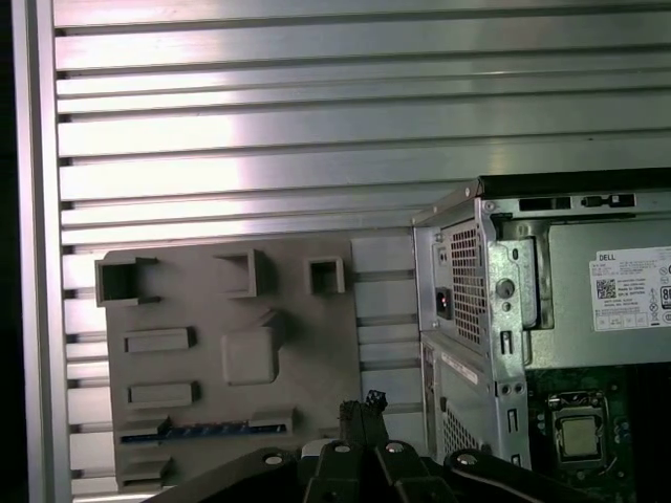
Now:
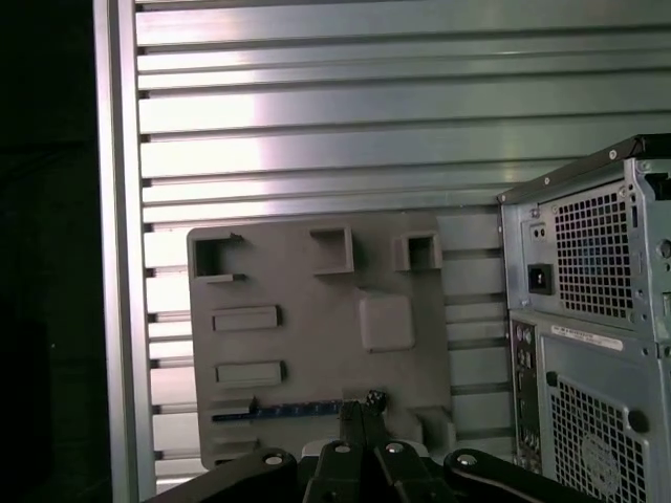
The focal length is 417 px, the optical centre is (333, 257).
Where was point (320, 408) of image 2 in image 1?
[228, 428]
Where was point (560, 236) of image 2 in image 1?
[454, 262]
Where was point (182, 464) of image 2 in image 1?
[98, 483]
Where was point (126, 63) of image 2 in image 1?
[45, 87]
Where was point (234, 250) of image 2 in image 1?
[150, 273]
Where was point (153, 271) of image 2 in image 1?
[74, 292]
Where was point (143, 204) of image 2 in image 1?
[62, 227]
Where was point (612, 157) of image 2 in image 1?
[467, 195]
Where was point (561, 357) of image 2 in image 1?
[449, 384]
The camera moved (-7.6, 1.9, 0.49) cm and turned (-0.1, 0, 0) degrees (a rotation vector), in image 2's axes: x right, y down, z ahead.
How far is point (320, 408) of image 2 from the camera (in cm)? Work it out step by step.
Same point in image 1: (228, 428)
Lens distortion: small
With the camera's turn undone = (228, 428) rotated by (0.1, 0, 0) degrees = (228, 427)
Shift in x = 228 - 320 = -92 px
Pixels from centre = 228 - 333 = -105 px
Depth = (focal length · move right - pixels from centre · move ahead) / shift = (417 · (-7.6) - (-105) · 0.49) / (-92) = (-3169.2 - (-51.45)) / (-92) = -3117.75 / (-92) = 33.9 cm
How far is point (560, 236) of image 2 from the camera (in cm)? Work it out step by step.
Same point in image 1: (454, 262)
Lens distortion: small
With the camera's turn undone = (454, 262) rotated by (0.1, 0, 0) degrees = (454, 261)
Shift in x = 454 - 560 = -106 px
Pixels from centre = 454 - 333 = 121 px
Depth = (focal length · move right - pixels from centre · move ahead) / shift = (417 · (-7.6) - 121 · 0.49) / (-106) = (-3169.2 - 59.29) / (-106) = -3228.49 / (-106) = 30.5 cm
